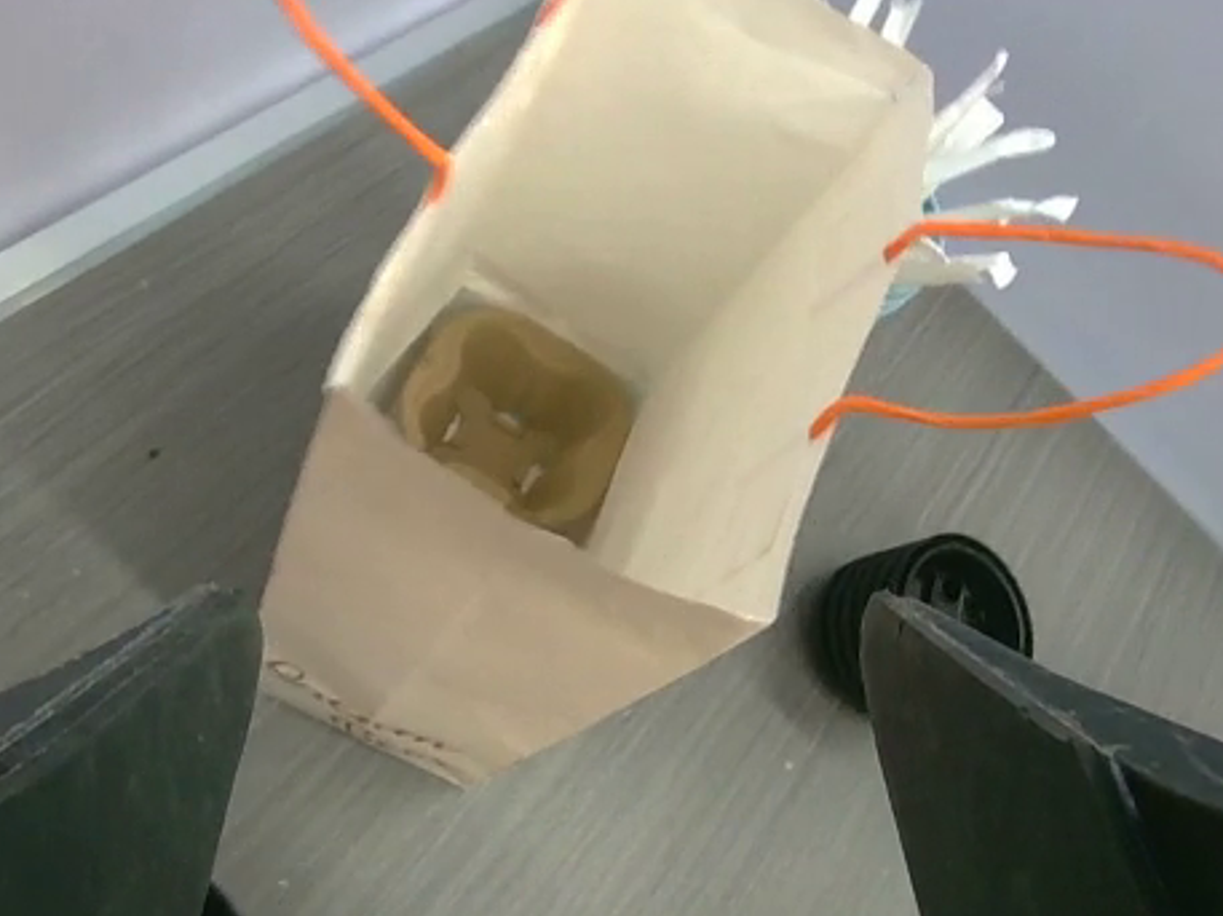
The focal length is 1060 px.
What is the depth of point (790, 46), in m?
0.350
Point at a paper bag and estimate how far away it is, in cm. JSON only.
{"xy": [689, 175], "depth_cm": 40.9}
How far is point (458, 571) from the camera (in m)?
0.267
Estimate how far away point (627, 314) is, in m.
0.499
